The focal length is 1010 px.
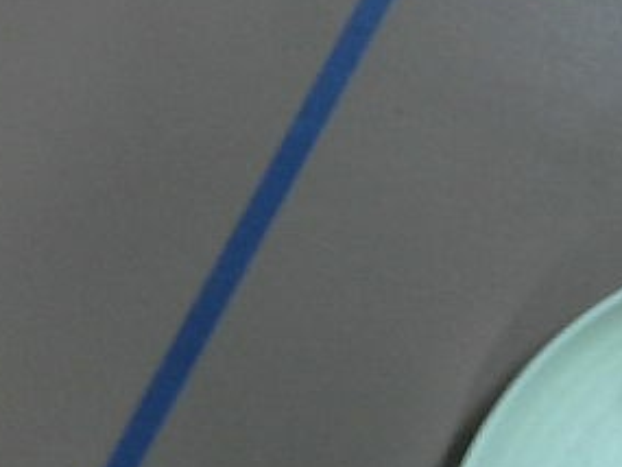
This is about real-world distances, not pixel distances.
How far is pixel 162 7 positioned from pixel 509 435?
0.179 m

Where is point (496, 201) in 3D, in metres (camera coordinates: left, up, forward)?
(-0.061, 0.010, 0.328)

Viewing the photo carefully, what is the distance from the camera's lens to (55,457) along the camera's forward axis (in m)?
0.339

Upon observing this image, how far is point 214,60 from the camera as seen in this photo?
1.113 ft

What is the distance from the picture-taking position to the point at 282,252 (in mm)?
335

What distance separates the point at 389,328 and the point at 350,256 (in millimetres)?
27

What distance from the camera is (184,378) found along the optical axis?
1.104 ft

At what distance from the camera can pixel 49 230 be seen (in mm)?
342

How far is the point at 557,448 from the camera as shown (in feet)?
1.015

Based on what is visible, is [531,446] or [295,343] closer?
[531,446]

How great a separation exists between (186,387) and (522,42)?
15.8 centimetres

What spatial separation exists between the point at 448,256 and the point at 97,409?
0.402 ft

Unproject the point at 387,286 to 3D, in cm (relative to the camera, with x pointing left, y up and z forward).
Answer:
(-2.5, -1.7, 33.1)

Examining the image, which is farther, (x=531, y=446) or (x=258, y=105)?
(x=258, y=105)

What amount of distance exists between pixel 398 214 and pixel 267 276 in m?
0.047

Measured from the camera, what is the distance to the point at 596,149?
0.325 metres

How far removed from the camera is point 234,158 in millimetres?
337

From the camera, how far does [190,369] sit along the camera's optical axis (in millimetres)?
336

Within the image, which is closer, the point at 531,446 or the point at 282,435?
the point at 531,446

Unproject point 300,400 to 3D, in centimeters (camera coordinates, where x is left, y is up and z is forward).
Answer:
(0.3, -5.4, 33.2)
